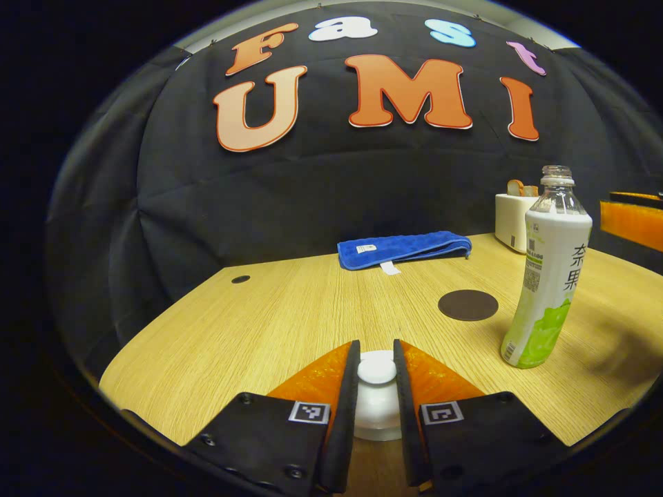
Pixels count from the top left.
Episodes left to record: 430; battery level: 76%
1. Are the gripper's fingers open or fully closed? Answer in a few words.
Slightly open
2. Please determine how far apart the dark round coaster at pixel (467, 304) and the spot at pixel (377, 407) are. I need it in centimeters. Tell me briefly.
The distance is about 28.0 centimeters.
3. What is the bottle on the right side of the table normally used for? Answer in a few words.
Holding a drink
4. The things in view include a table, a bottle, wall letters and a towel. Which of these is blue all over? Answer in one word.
Towel
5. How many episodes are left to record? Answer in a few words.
430 episodes
